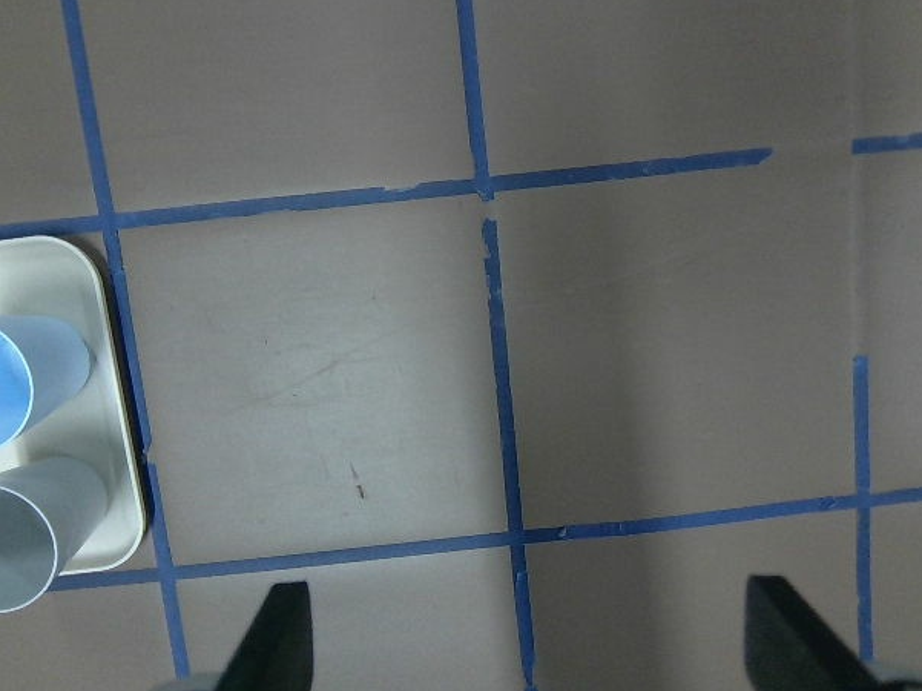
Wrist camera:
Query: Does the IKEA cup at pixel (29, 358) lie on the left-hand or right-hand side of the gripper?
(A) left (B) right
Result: A
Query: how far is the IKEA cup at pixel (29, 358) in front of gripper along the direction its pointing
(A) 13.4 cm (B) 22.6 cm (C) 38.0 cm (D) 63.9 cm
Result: B
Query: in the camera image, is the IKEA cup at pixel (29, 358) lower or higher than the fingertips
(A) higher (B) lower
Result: A
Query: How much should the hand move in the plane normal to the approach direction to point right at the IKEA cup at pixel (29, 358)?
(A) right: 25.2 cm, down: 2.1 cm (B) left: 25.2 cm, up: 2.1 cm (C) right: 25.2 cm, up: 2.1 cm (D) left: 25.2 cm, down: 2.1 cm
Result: B
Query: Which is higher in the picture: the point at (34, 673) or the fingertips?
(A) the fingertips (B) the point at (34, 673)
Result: A
